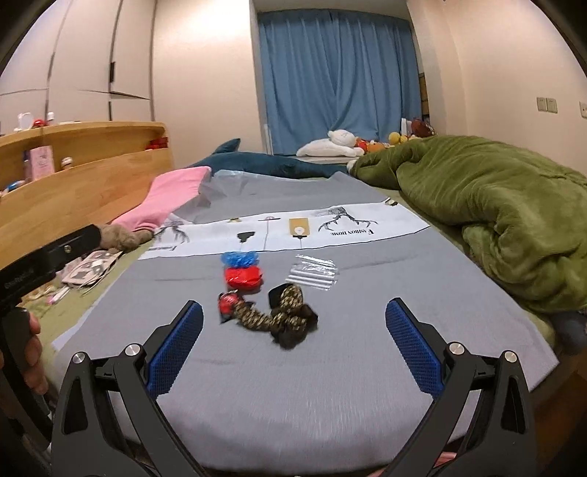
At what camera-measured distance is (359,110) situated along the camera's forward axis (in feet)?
5.89

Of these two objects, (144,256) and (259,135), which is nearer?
(144,256)

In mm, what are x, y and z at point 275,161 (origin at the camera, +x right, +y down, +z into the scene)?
(-108, -474, 1298)

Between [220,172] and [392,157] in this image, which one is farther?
[220,172]

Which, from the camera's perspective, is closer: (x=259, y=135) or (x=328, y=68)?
(x=259, y=135)

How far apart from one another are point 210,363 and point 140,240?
0.64 m

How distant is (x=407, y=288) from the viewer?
365 mm

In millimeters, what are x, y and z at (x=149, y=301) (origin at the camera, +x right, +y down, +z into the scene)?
(-305, 128, 395)

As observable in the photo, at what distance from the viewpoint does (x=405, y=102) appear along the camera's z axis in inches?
69.55

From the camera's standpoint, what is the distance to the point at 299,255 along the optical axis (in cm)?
52.8

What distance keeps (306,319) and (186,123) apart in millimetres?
1546

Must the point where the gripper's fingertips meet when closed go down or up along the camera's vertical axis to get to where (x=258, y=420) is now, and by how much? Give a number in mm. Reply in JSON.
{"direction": "down", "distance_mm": 164}

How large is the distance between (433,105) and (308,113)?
115.4 cm

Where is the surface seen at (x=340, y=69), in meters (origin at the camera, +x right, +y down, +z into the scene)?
(0.442, -1.622, 1.647)

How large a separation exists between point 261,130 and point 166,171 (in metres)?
0.70

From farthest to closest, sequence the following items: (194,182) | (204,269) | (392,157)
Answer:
(194,182), (392,157), (204,269)

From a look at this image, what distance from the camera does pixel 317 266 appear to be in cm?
47.8

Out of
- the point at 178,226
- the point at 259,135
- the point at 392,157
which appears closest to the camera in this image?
the point at 178,226

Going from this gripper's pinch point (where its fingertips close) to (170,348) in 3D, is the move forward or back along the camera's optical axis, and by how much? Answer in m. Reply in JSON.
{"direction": "back", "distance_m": 0.056}

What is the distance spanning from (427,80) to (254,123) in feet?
5.00

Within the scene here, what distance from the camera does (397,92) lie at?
169.2 cm

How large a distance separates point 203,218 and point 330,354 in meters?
0.77

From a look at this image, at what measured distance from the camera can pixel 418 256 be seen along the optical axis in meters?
0.45

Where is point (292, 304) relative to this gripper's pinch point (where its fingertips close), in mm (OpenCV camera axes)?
(-2, 59, 201)

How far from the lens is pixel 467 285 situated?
0.32 meters

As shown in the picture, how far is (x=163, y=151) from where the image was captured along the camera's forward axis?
49.32 inches

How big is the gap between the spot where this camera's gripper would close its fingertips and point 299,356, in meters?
0.18
